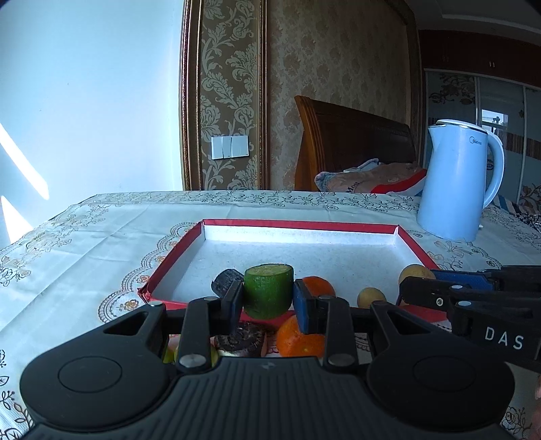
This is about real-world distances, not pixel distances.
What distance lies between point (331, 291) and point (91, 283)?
0.295m

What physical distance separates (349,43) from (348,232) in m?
1.708

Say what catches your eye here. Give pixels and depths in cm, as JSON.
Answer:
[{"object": "red box", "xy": [297, 224], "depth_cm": 38.2}, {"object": "tabletop", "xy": [85, 237], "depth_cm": 39.3}]

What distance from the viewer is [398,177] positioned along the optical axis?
4.638ft

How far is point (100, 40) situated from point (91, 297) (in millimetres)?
903

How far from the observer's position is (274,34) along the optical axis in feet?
3.287

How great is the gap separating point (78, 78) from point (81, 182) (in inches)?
15.13

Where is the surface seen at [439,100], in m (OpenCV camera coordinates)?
(2.396, -1.733, 2.596)

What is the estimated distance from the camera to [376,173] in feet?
4.353

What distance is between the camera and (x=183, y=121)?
82.5cm

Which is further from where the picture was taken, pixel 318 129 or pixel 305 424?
pixel 318 129

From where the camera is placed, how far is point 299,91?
121.6 centimetres

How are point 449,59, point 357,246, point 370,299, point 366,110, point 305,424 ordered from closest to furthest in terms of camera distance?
point 305,424
point 370,299
point 357,246
point 366,110
point 449,59

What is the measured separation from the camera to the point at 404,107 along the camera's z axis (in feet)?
7.260

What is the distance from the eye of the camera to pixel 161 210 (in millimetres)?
531

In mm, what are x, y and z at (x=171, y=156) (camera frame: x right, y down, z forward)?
(-363, -259, 882)

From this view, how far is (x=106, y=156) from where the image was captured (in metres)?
0.748

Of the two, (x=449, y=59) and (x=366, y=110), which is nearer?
(x=366, y=110)
